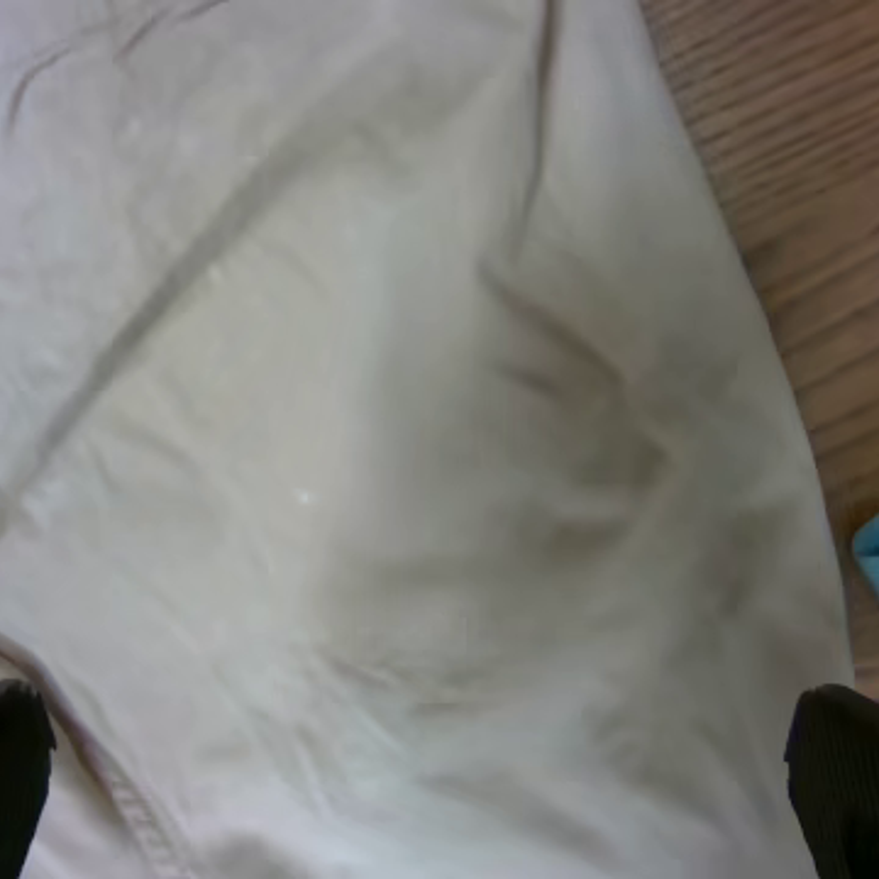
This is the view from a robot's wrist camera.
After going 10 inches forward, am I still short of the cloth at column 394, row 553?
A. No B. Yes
A
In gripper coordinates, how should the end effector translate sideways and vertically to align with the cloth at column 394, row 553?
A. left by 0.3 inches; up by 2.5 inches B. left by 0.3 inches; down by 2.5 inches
B
